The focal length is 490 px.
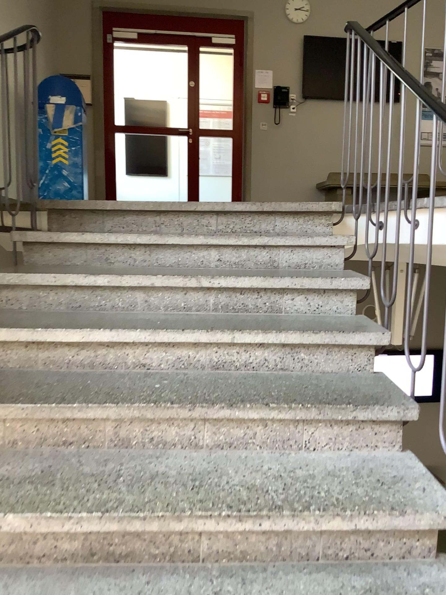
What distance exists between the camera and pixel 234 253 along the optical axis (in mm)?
2396

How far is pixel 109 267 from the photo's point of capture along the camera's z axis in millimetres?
2305

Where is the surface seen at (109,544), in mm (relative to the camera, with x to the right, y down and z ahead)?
(-287, 642, 1256)

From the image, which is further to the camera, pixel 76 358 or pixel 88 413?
pixel 76 358

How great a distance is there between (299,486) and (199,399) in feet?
1.29

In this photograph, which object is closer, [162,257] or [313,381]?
[313,381]

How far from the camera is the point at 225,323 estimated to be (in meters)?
1.91

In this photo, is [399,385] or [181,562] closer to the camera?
[181,562]

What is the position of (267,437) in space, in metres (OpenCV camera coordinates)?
(0.14, 0.45, 1.53)

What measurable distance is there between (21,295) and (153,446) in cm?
99

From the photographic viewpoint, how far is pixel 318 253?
7.81 ft

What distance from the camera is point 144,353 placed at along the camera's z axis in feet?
6.13

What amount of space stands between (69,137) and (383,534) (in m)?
3.94

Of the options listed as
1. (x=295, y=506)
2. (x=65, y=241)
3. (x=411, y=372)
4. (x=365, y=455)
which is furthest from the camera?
(x=65, y=241)

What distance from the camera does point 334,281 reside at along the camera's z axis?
2.20m

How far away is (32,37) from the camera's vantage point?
9.22ft

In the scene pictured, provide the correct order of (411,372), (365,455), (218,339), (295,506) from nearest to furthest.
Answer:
(295,506) → (365,455) → (411,372) → (218,339)

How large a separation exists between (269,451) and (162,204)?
1.54 m

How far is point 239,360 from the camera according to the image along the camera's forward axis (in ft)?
5.98

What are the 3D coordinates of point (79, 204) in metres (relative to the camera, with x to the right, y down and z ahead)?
(-0.77, -0.47, 2.68)

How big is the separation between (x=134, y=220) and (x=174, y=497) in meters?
1.66

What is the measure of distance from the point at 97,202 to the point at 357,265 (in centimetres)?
142

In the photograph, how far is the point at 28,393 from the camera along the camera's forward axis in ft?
5.19
